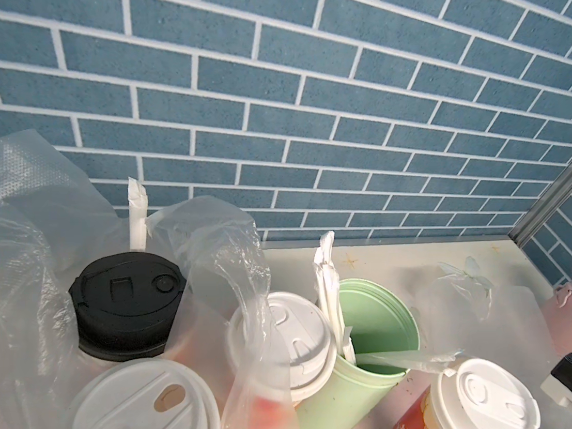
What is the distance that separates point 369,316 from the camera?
369 mm

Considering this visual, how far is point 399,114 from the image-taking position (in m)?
0.518

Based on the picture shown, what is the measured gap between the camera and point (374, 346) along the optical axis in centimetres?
36.8

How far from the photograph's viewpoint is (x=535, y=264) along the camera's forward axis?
2.516 feet

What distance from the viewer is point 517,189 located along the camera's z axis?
28.00 inches

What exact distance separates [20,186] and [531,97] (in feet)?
2.219

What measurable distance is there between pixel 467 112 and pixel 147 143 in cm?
47.0

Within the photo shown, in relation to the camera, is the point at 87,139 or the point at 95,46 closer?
the point at 95,46

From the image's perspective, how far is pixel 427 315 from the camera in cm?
54.2

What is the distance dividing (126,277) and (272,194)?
1.012ft

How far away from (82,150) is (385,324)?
1.295ft

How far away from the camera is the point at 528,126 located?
1.980 feet

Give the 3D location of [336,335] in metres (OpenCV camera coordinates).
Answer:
(0.046, 0.103, 0.298)

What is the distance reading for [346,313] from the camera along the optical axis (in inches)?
14.61

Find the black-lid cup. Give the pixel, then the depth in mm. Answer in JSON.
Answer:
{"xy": [126, 301], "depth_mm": 252}

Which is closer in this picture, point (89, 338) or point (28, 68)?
point (89, 338)

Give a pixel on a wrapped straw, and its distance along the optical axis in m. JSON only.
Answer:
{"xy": [136, 214], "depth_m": 0.289}

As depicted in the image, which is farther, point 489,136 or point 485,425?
point 489,136

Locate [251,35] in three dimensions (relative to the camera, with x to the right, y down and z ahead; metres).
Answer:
(-0.035, -0.176, 0.407)
